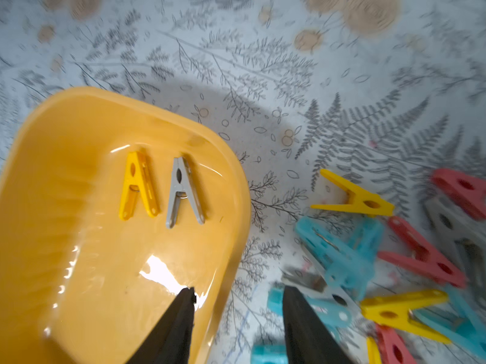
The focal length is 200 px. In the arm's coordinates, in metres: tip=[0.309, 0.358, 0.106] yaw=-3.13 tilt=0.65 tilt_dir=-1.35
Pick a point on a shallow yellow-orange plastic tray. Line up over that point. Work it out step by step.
Shallow yellow-orange plastic tray: pixel (28, 220)
Going straight down, the gripper lands at: (254, 263)
Offset right in the image ≈ -0.168 m
Offset up in the image ≈ 0.032 m
Image right, in the arm's axes = (cos(yaw), sin(yaw)) = (cos(-3.13), sin(-3.13)) = (-1.000, -0.012)
Image up, in the arm's axes = (-sin(yaw), cos(yaw)) = (0.012, -1.000)
Move = offset right · image right + offset up · image up = -0.168 · (-1.000, -0.012) + 0.032 · (0.012, -1.000) = (0.168, -0.030) m
Goal = tip + move = (0.309, 0.358) + (0.168, -0.030) = (0.477, 0.328) m
Length of the move = √(0.168² + (-0.030)²) = 0.171 m
Lined up before the move (within 0.02 m)? 0.171 ≥ 0.02, so no
